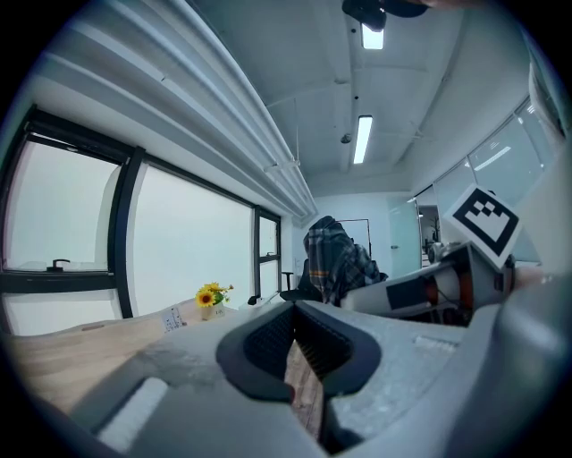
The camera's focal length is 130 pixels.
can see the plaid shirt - 1
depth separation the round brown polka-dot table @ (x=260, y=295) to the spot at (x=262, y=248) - no round brown polka-dot table in view
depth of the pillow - can't see any pillow
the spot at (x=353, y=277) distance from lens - 0.13 meters
